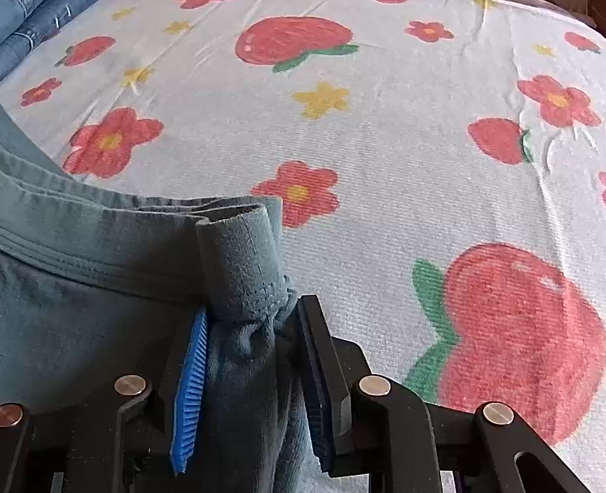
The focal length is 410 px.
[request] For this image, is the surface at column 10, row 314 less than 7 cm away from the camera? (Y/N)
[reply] N
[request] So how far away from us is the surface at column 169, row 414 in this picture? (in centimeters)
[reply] 7.1 cm
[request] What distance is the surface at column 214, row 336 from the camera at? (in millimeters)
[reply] 108 mm
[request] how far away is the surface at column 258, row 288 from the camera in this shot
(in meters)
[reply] 0.107 m
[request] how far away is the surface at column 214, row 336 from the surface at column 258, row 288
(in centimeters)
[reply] 1.7 cm
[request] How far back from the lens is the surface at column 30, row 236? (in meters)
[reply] 0.128 m
